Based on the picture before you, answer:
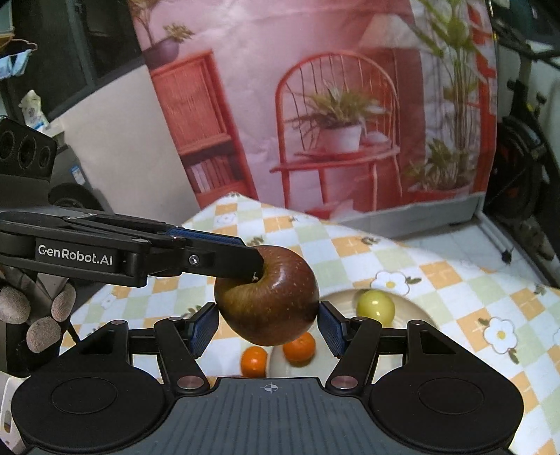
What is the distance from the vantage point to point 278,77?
652 millimetres

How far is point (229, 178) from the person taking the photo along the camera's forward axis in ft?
2.772

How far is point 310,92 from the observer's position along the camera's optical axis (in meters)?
0.681

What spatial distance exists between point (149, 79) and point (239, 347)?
3.609 feet

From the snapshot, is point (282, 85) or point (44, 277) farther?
point (282, 85)

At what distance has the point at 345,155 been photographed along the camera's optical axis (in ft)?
2.651

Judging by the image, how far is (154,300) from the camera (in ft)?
1.386

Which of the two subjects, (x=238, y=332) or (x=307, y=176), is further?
(x=307, y=176)

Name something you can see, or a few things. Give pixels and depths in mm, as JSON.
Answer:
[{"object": "tangerine", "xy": [299, 347], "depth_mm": 268}, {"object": "green fruit", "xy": [375, 307], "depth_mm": 266}, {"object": "apple", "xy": [267, 294], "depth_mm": 124}, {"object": "printed backdrop", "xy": [332, 105], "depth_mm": 706}, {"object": "beige plate", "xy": [417, 312], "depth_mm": 266}]

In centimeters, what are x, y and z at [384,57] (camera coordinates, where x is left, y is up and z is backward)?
(-36.2, 58.1, -59.4)

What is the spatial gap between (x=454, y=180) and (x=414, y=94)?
1.324ft

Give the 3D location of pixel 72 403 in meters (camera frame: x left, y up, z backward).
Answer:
(0.044, -0.036, -0.038)

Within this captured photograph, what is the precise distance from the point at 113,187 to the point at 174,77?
0.761m

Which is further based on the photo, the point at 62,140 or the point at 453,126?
the point at 62,140

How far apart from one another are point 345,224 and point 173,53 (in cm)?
85.1

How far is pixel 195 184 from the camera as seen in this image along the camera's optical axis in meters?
0.851

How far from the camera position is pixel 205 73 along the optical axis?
63.2cm

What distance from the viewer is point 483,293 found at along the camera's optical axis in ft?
0.891
